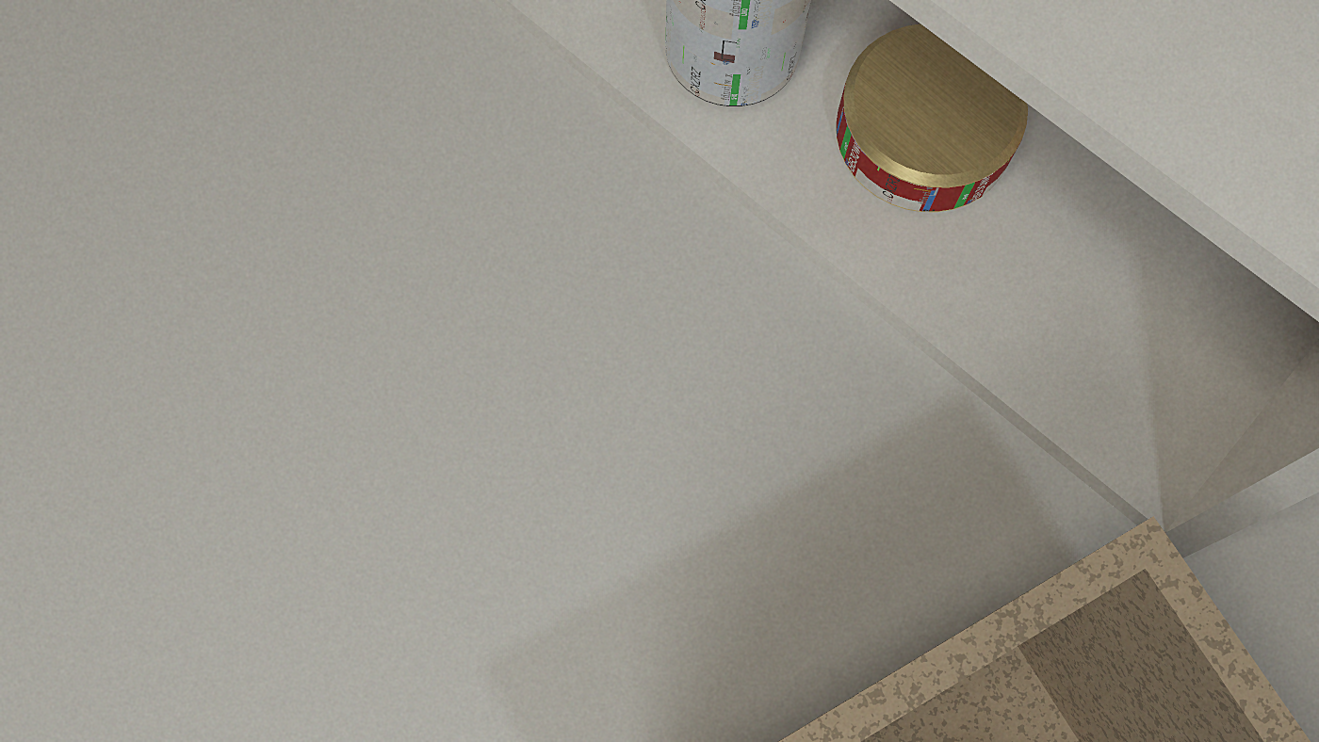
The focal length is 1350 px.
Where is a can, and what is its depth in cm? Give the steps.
Position in the image: (926, 122)
Endpoints: (849, 73), (996, 183)
Span in pixels = √((996 - 849)² + (183 - 73)²) = 184 px
Physical span ≈ 8.4 cm
Distance from the camera = focal length × physical span / span in pixels = 1350 × 8.4 / 184 = 61.6 cm
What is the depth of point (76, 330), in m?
0.63
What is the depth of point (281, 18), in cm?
68.7
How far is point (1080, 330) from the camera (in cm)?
62.3
